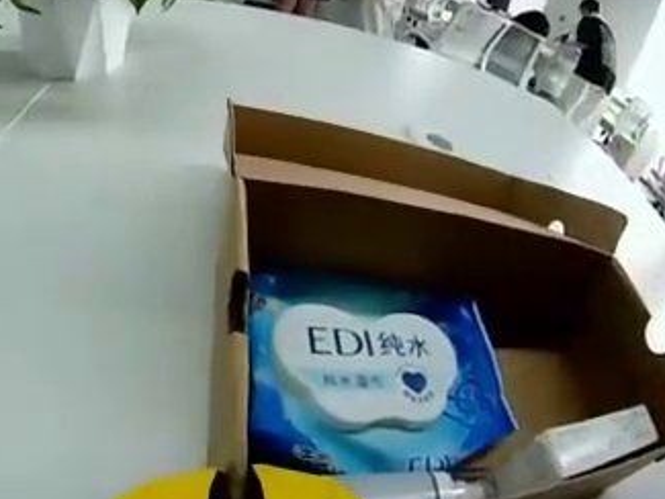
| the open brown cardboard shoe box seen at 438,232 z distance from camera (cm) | 24.8 |
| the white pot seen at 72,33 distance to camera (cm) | 37.9 |
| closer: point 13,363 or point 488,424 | point 13,363 |
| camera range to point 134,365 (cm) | 20.8 |
